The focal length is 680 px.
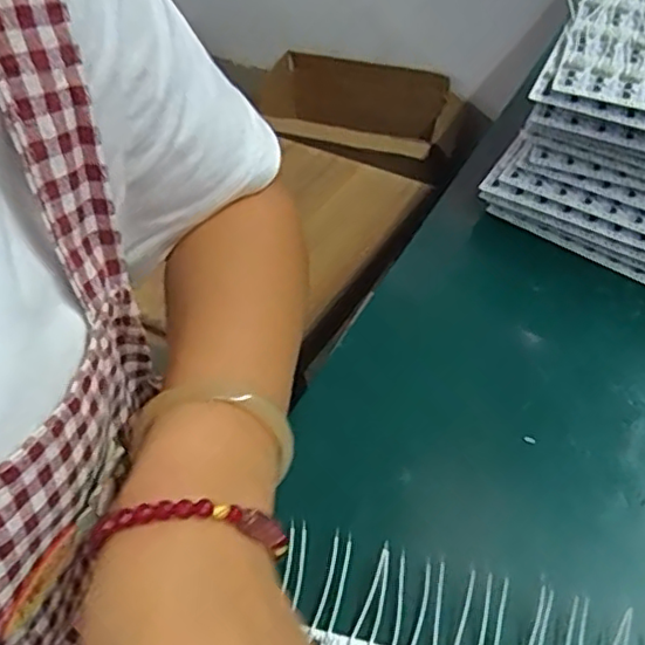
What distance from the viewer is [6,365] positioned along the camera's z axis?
0.712ft

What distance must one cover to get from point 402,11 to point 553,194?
128.5cm

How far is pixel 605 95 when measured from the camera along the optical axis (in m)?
0.411

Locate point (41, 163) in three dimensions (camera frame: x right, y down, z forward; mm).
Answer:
(-87, -50, 232)

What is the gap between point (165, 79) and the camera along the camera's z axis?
0.290 metres

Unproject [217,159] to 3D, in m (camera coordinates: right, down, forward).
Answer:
(-0.046, -0.074, 0.327)

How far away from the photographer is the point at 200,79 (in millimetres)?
314

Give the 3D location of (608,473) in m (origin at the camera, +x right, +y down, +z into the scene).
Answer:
(0.155, 0.082, 0.349)

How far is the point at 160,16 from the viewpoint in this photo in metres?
0.291

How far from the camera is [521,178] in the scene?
1.535 feet

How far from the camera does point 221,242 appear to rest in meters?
0.333

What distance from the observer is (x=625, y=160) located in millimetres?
430

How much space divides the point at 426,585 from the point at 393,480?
5.9cm

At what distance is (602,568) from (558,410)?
0.092 meters

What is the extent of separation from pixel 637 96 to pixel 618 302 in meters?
0.132

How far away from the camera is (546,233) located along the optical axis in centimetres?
47.8
